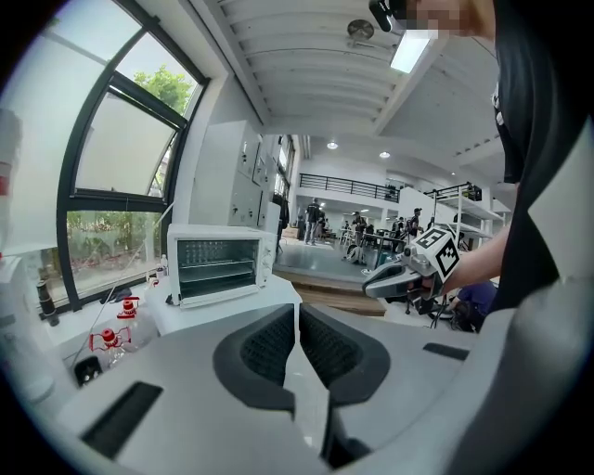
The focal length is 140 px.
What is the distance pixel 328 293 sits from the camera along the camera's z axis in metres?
1.942

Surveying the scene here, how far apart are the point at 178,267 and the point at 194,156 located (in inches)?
45.85

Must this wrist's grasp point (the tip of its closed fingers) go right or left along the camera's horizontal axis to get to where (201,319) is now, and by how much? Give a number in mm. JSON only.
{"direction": "left", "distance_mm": 315}

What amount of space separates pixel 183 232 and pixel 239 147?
915 mm

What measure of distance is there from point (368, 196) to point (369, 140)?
375.0 centimetres

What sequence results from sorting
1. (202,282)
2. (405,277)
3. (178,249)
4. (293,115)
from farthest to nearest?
(293,115) → (202,282) → (178,249) → (405,277)

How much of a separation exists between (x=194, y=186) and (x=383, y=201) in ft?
21.059

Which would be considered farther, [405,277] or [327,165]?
[327,165]

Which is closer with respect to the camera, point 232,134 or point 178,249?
point 178,249

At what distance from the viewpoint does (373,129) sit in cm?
184.2

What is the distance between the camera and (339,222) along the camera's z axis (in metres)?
5.639

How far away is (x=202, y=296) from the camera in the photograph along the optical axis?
1.462 ft

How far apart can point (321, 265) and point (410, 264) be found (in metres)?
2.642

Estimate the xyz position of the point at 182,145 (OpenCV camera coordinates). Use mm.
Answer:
(-1102, -864, 1005)

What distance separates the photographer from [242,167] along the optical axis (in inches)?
42.47

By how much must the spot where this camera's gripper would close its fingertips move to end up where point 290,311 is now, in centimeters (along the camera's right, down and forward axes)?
(-1.2, 0.3, -1.5)

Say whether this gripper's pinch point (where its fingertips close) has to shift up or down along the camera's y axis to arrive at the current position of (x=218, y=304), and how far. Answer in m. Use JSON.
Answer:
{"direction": "down", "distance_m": 0.218}

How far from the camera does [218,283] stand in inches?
20.71

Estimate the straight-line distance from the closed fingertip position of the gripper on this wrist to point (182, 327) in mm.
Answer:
465

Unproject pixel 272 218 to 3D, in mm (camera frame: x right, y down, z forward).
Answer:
(-354, -234, 2097)

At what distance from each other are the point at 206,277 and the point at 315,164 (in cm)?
607.2

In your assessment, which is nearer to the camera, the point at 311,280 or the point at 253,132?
the point at 253,132

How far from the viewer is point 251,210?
139.7 cm

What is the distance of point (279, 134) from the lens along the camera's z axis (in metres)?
2.276

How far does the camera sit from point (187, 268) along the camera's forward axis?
16.67 inches

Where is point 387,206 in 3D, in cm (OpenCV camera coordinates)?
(394.4, -118.5, 536.6)

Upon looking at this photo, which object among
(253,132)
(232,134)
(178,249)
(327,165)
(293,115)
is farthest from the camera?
(327,165)
